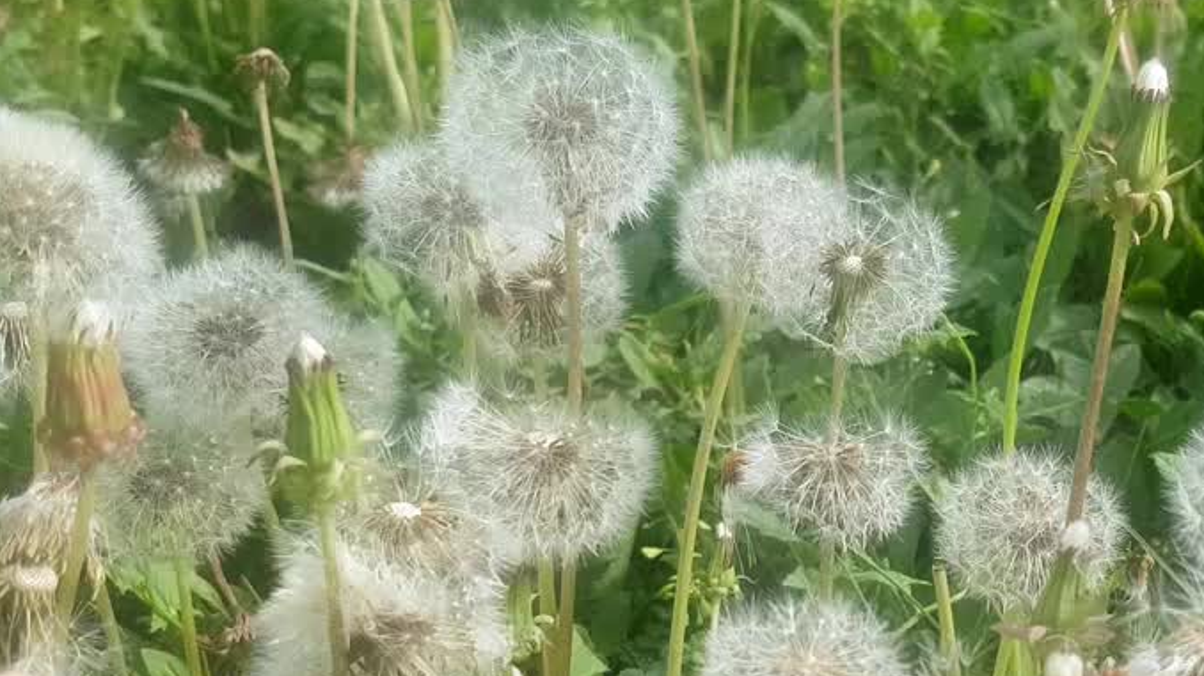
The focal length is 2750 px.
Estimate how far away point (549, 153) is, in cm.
56.5
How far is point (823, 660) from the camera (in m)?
0.522
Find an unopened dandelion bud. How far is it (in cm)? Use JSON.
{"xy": [316, 426], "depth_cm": 47.3}
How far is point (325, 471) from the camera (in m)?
0.474
